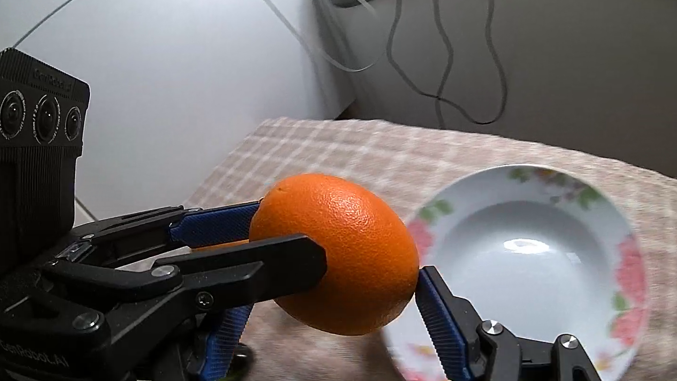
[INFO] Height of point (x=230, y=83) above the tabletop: 8.9 cm
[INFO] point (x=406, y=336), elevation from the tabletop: 3.0 cm
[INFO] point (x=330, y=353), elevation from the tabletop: 0.0 cm
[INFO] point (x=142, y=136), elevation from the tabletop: 11.7 cm
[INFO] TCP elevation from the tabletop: 8.2 cm
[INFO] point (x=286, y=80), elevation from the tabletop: 2.5 cm
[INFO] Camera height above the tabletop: 19.0 cm
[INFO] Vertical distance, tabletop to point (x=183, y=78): 14.9 cm
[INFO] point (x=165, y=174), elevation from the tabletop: 4.1 cm
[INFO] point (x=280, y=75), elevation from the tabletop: 4.3 cm
